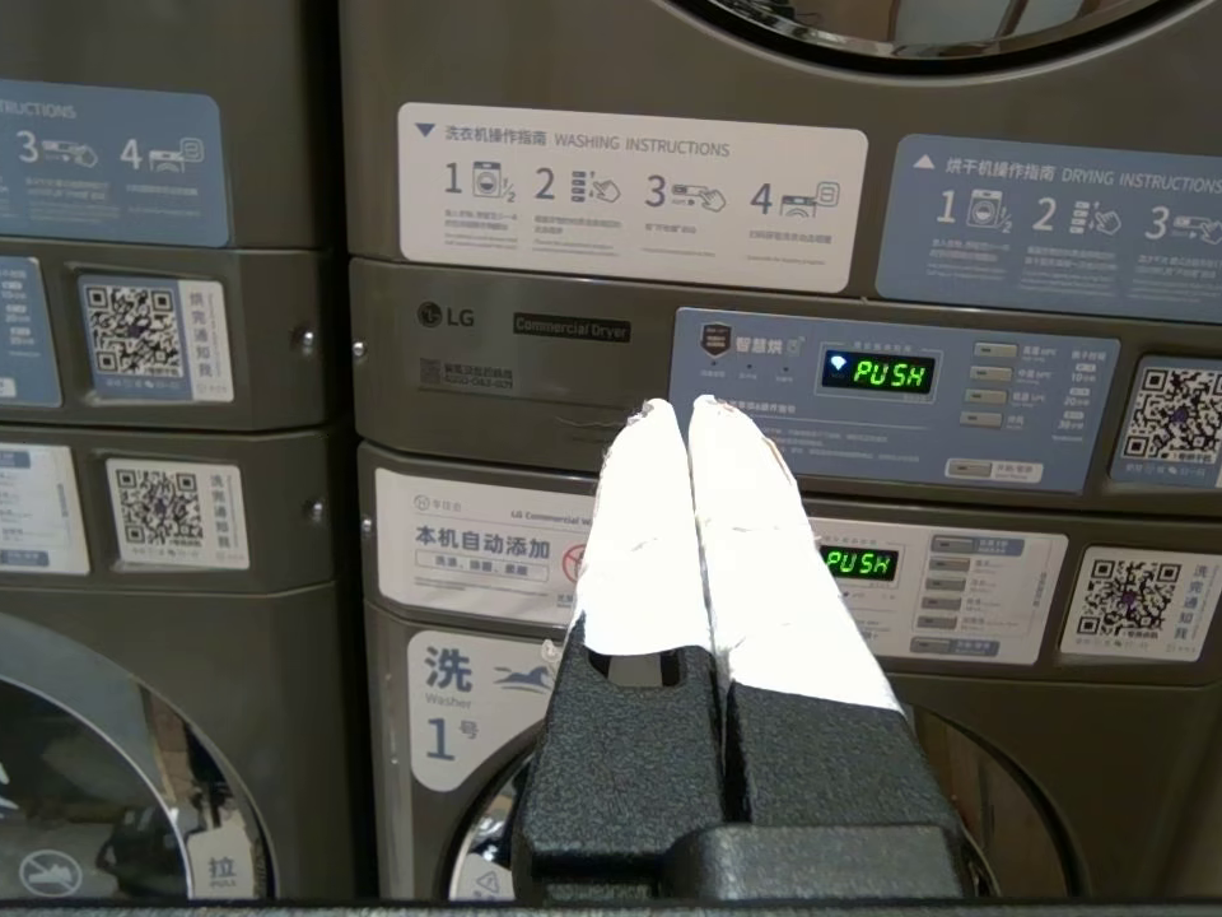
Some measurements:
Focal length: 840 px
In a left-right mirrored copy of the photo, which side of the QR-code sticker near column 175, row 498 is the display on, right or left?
left
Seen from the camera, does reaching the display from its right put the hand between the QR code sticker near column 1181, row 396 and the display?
yes
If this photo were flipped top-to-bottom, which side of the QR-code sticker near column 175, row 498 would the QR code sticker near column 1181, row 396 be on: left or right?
right
